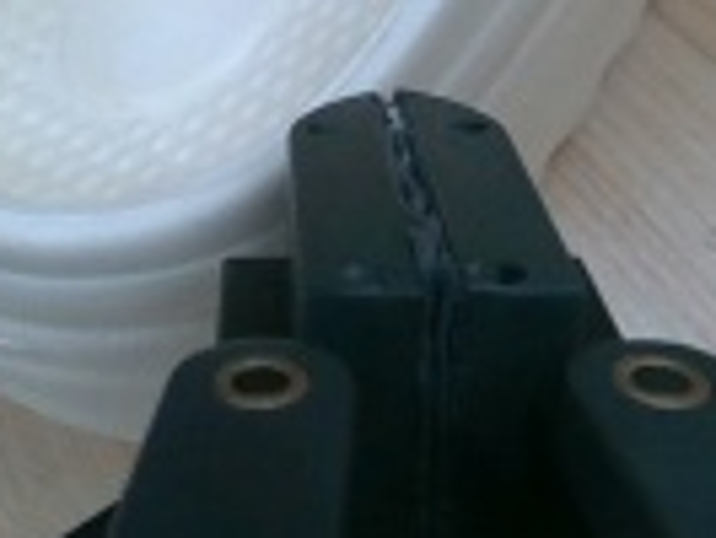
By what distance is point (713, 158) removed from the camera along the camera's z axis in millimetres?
167

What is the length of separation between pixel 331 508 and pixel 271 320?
22mm

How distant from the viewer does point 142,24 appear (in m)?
0.143

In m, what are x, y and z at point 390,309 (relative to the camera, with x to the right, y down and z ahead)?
(0.002, 0.002, 0.073)

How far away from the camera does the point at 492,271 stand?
7.5cm

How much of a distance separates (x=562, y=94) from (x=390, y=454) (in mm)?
86

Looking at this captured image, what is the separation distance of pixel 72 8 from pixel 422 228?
81 mm

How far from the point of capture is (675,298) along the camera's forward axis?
15.8cm

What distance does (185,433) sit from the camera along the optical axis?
0.212 ft

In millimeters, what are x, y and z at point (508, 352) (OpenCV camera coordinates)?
(9, 5, 75)

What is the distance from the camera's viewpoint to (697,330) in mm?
155

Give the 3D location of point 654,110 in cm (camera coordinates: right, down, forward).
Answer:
(4.2, -2.3, 17.0)

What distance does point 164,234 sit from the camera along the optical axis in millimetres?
94

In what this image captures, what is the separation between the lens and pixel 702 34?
0.175 metres

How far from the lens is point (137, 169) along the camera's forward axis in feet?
0.426
